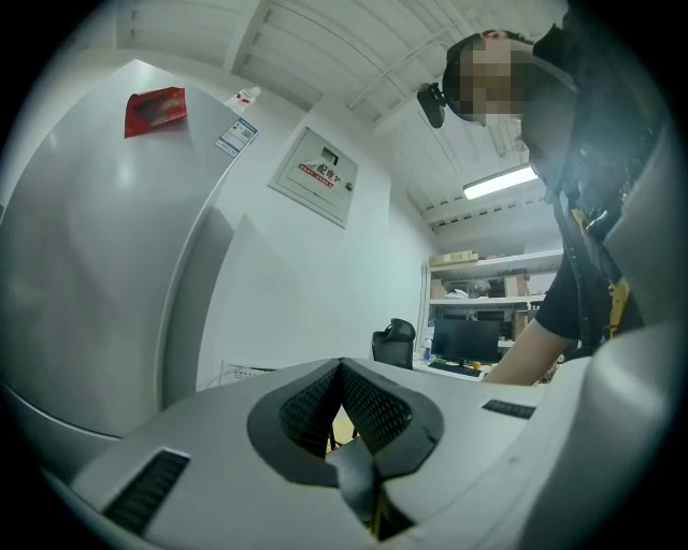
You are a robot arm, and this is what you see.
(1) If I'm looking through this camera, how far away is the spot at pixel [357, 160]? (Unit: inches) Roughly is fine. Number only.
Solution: 42
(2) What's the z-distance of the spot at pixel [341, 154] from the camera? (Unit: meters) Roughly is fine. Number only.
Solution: 0.97
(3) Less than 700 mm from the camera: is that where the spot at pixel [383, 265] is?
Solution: nope
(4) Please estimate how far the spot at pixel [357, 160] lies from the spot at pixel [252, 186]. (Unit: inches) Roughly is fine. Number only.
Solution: 33
